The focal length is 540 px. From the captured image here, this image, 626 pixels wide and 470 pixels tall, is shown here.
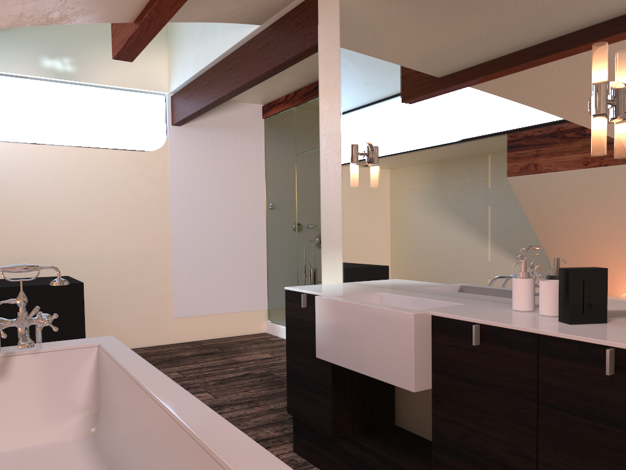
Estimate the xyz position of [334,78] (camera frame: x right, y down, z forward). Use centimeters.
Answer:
(12, -98, 296)

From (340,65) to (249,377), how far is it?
8.02 ft

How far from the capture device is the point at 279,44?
351cm

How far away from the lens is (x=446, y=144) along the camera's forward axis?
2247 millimetres

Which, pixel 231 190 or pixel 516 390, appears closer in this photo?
pixel 516 390

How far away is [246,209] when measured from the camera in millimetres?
5868

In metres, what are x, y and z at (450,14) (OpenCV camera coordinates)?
(0.57, -0.99, 2.23)

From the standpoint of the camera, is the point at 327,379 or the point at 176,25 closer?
the point at 327,379

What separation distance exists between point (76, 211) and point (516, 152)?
4.19 m

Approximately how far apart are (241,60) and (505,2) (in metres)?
2.41

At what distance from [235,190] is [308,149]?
1037mm

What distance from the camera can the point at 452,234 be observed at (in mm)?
2230

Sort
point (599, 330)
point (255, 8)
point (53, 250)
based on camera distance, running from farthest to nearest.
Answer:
point (53, 250) > point (255, 8) > point (599, 330)

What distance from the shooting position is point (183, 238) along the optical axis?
5.51m

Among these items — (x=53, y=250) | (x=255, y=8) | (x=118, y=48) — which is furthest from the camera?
(x=53, y=250)

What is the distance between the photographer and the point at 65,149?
16.1 feet

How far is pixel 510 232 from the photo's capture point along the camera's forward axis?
1.99 m

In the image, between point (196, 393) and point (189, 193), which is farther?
point (189, 193)

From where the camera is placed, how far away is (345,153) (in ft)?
9.39

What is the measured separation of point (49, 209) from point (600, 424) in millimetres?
4739

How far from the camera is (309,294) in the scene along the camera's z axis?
252 centimetres

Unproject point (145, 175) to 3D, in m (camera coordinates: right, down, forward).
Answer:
(-1.64, -0.79, 5.30)

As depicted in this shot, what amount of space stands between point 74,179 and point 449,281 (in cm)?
394
